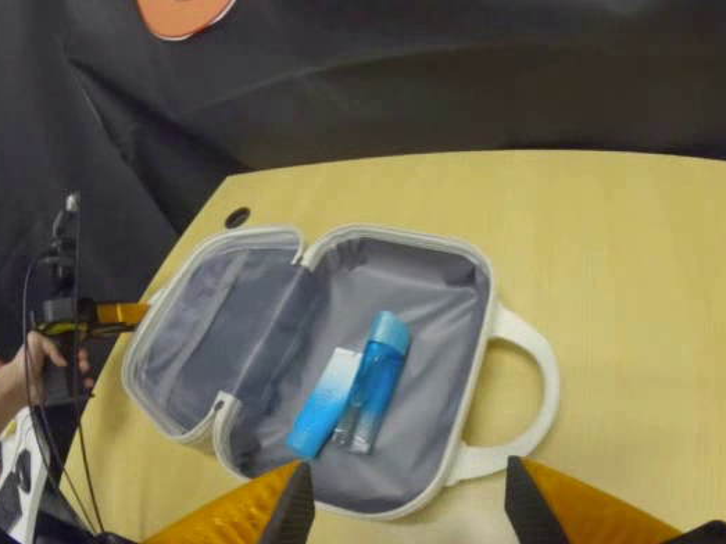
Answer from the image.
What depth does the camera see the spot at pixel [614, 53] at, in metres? about 0.527 metres
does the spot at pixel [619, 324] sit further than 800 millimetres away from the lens no
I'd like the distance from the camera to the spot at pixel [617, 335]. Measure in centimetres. about 42.5 centimetres
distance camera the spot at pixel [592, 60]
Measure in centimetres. about 55.2 centimetres
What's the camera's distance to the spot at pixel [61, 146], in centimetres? about 67.4 centimetres
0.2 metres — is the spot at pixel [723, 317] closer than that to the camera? no
